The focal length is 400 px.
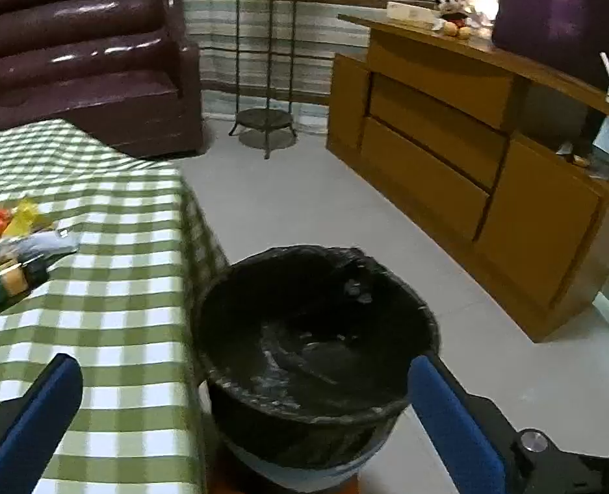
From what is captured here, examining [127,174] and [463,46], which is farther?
[463,46]

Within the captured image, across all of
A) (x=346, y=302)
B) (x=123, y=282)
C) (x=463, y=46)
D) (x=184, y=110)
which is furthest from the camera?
(x=184, y=110)

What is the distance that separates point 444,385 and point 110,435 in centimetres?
15.4

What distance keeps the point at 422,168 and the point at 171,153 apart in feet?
3.773

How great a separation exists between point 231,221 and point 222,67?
1133mm

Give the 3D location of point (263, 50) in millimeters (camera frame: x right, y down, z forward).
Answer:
(-185, -1012, 1879)

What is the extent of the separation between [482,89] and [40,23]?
6.746 feet

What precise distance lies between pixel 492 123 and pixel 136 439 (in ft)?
3.680

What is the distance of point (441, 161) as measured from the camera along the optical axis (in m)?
1.267

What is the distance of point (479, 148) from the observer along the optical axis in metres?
1.095

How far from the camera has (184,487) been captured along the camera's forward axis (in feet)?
0.484

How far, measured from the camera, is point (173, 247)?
285 millimetres

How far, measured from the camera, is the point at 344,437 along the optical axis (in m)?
0.281

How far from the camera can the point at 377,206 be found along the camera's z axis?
5.128ft

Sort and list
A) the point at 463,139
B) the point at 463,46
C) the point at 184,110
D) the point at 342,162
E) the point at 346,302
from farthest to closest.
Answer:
the point at 342,162
the point at 184,110
the point at 463,139
the point at 463,46
the point at 346,302

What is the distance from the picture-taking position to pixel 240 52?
1.908 meters

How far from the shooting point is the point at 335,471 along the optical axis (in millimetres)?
332

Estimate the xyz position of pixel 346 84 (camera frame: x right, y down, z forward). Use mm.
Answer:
(196, -700, 1635)

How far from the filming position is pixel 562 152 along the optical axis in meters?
0.874

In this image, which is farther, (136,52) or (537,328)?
(136,52)

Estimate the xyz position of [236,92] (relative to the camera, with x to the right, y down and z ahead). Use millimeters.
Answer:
(-327, -788, 1911)

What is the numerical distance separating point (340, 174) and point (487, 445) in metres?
1.732
